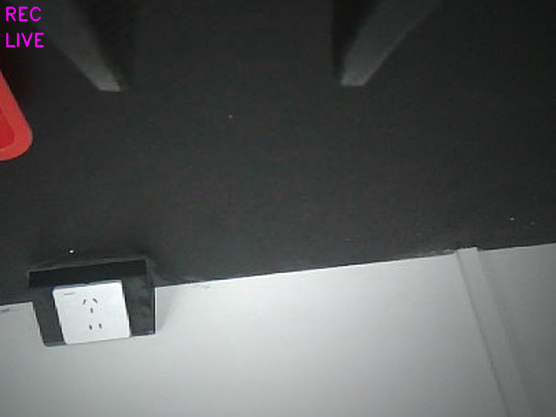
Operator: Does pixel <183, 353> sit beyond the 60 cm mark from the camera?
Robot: yes
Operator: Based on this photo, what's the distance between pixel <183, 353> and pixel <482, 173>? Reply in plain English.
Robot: 43.2 cm or so.
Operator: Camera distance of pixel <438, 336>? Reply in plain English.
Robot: 90.4 cm from the camera.
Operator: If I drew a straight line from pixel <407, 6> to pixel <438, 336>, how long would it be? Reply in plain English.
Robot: Just about 85.9 cm.
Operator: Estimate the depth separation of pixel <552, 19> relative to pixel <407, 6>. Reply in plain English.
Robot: It's 49.6 cm farther away.
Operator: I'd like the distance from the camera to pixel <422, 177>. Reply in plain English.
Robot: 77.7 cm, roughly.
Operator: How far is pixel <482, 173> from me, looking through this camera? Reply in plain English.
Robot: I'd say 78.6 cm.
